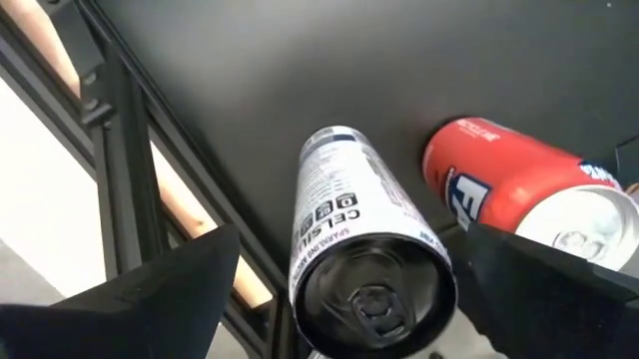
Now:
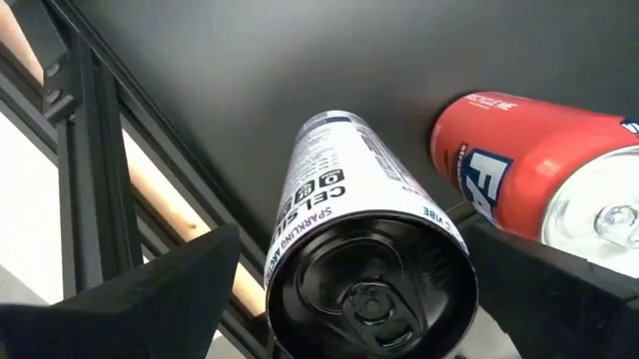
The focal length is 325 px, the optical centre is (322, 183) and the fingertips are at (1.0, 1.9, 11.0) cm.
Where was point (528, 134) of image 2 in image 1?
[507, 165]
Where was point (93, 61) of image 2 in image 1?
[123, 70]
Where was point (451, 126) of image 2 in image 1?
[442, 148]
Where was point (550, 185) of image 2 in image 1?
[521, 211]
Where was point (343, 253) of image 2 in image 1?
[354, 263]
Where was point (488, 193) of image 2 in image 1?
[470, 212]
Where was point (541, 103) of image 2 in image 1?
[520, 136]
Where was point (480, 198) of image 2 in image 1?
[463, 215]
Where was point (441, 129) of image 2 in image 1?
[433, 149]
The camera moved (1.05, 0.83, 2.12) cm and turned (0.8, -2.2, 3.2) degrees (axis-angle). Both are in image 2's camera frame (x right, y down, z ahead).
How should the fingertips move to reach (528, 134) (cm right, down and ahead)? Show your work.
In image 1: (507, 165)
Lens distortion: small
Without the rotation = (507, 165) rotated by (-0.8, 2.2, -3.2) degrees = (523, 158)
Disparity in y = 158 - 134 = 24 px
Pixels from centre = 158 - 183 = -25 px
Depth = (focal length * move down - pixels from centre * move ahead) / disparity = (325 * 0.83 - (-25) * 2.12) / 24 = (269.75 - (-53)) / 24 = 322.75 / 24 = 13.4 cm
Right of the camera ~ 8.6 cm
Down from the camera ~ -2.1 cm
From the fingertips = (right, down, depth) - fingertips = (8.6, -2.1, 13.4) - (1.0, 1.9, 11.0) = (7.6, -4.0, 2.4) cm
Between the fingers? no
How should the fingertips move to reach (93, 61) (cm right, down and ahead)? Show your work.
In image 1: (123, 70)
Lens distortion: small
Without the rotation = (123, 70) rotated by (-0.8, 2.2, -3.2) degrees = (135, 88)
Disparity in x = 135 - 93 = 42 px
Pixels from centre = 135 - 322 = -187 px
Depth = (focal length * move right - pixels from centre * move ahead) / disparity = (325 * 1.05 - (-187) * 2.12) / 42 = (341.25 - (-396.44)) / 42 = 737.69 / 42 = 17.6 cm
Right of the camera ~ -12.6 cm
Down from the camera ~ -6.7 cm
From the fingertips = (right, down, depth) - fingertips = (-12.6, -6.7, 17.6) - (1.0, 1.9, 11.0) = (-13.6, -8.6, 6.6) cm
Between the fingers? no
